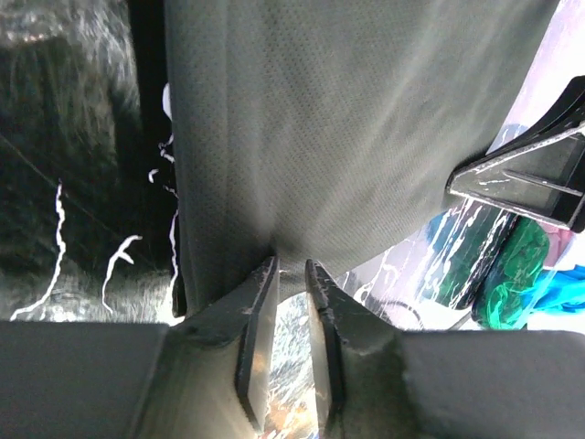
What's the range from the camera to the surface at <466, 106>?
20 centimetres.
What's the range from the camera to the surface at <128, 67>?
8 centimetres.
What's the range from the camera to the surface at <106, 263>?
10 centimetres.
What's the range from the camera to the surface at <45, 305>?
10 centimetres.
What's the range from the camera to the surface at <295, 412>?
27 centimetres.
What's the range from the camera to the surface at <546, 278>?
52 centimetres.
